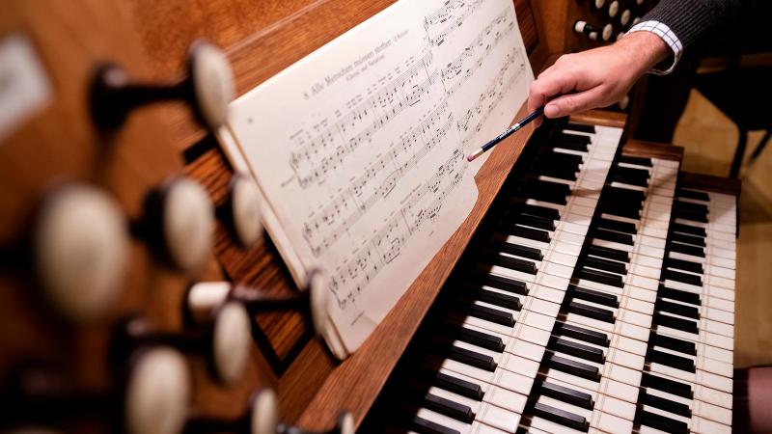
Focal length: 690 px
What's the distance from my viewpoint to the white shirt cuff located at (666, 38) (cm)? ~82.2cm
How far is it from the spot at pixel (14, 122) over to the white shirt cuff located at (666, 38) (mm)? ~736mm
